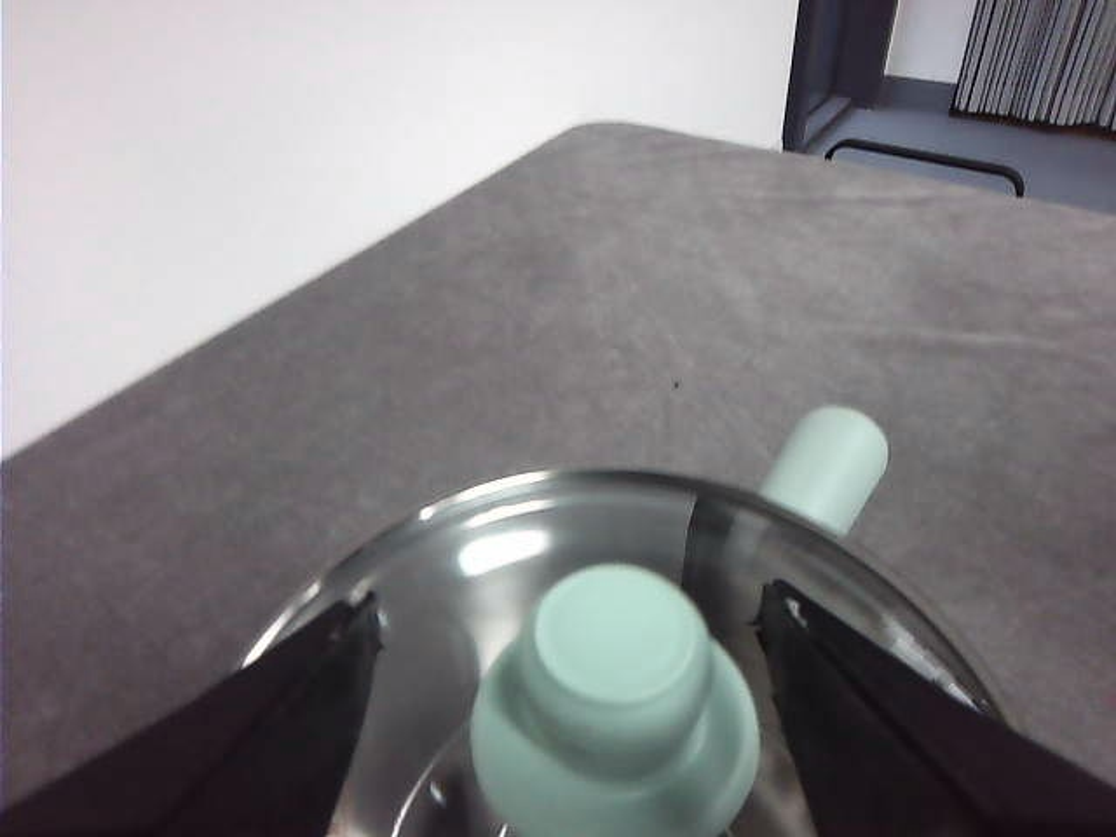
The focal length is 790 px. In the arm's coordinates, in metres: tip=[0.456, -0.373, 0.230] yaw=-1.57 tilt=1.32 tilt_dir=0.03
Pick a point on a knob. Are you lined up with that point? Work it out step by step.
Knob: pixel (614, 689)
Spot straight below the gripper: (579, 626)
Offset right in the picture ≈ 0.004 m
Offset up in the picture ≈ -0.009 m
Picture right, in the arm's axes = (cos(yaw), sin(yaw)) = (cos(-1.57), sin(-1.57)) = (0.001, -1.000)
Picture up, in the arm's axes = (-sin(yaw), cos(yaw)) = (1.000, 0.001)
Move = offset right × picture right + offset up × picture up = 0.004 × (0.001, -1.000) + (-0.009) × (1.000, 0.001) = (-0.009, -0.004) m
Goal = tip + move = (0.456, -0.373) + (-0.009, -0.004) = (0.447, -0.377) m
Distance to move = √((-0.009)² + (-0.004)²) = 0.010 m
Lined up (within 0.02 m)? 0.010 < 0.02, so yes
